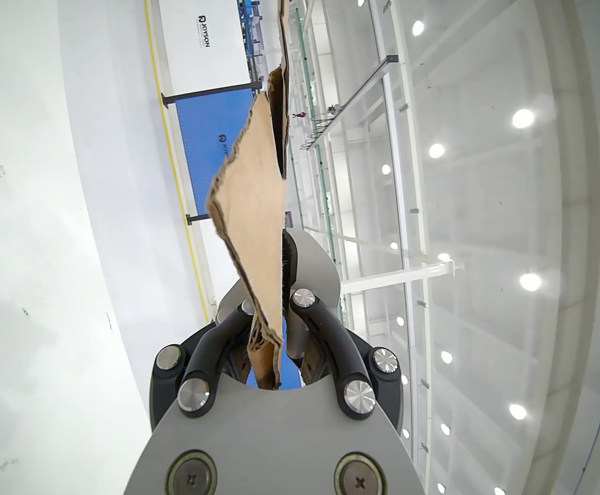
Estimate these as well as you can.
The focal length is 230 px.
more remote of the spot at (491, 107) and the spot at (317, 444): The spot at (491, 107)
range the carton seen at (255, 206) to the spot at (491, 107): 12.7 ft
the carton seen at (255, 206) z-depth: 0.2 ft
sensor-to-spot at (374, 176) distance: 16.1 ft
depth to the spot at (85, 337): 1.1 ft
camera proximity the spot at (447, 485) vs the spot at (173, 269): The spot at (173, 269)
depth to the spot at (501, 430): 9.4 ft
